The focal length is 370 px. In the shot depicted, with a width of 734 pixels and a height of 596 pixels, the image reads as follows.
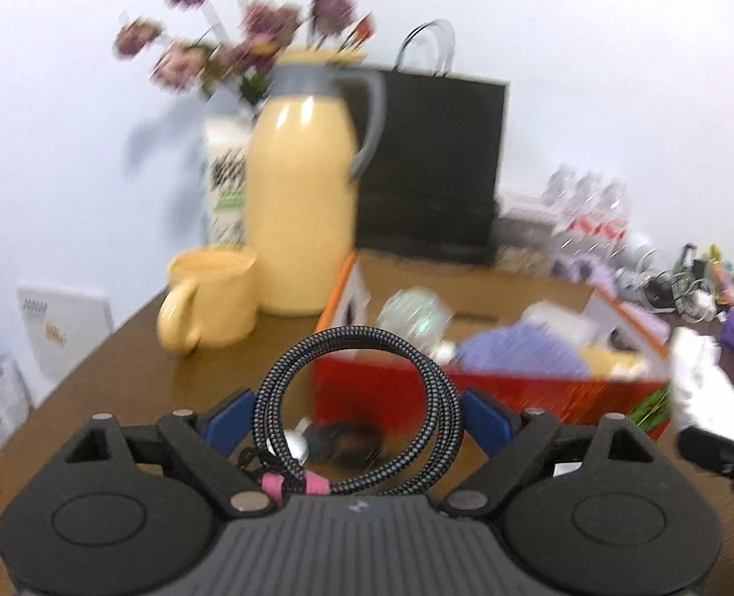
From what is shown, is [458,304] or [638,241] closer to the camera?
[458,304]

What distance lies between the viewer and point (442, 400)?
0.144 m

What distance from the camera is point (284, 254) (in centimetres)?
40.5

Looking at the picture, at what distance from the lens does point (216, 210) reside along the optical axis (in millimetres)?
484

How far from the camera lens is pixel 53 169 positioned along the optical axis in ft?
2.046

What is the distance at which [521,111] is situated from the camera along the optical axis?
568mm

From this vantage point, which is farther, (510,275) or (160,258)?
(160,258)

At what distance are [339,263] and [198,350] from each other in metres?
0.189

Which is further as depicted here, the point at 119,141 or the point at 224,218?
the point at 119,141

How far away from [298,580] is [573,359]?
0.930 ft

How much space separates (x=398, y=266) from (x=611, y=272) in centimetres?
51.6

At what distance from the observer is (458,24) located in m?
0.509

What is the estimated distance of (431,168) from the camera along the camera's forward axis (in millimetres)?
519

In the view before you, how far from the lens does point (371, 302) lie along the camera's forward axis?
0.462m

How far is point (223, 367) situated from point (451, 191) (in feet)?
1.304

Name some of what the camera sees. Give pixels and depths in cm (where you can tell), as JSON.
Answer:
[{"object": "pink tie", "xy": [316, 485]}, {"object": "coiled braided cable", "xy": [358, 407]}, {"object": "wooden worktop", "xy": [114, 367], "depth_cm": 29.7}, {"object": "milk carton", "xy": [226, 188], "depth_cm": 47.6}, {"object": "purple cloth", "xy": [522, 355], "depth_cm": 31.3}, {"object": "yellow mug", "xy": [211, 303], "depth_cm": 33.6}]

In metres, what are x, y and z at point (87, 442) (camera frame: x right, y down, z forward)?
(-0.072, 0.037, 0.070)

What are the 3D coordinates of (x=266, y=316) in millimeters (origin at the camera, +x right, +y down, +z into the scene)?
(-117, 21, 424)
